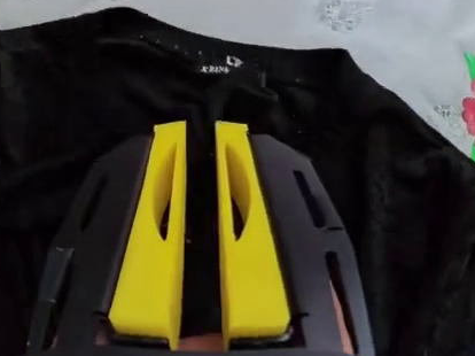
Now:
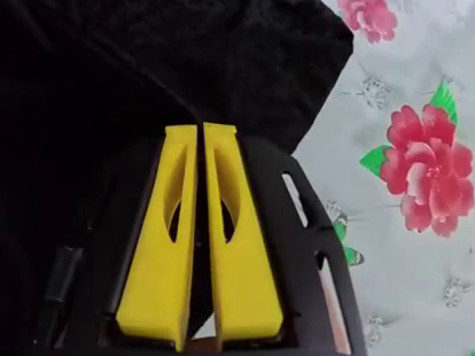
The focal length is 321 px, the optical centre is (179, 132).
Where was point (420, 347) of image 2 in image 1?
out of view
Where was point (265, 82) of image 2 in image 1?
[404, 308]
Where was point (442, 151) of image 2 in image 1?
out of view
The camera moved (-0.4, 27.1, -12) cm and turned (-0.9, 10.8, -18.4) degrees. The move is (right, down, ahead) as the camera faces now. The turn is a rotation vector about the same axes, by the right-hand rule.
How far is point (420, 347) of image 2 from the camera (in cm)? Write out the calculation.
Same point in image 1: out of view, so can't triangulate
Estimated depth: about 31.9 cm
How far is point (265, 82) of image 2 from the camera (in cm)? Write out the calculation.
Same point in image 1: (404, 308)
Lens distortion: too large to triangulate
Estimated depth: about 38.3 cm
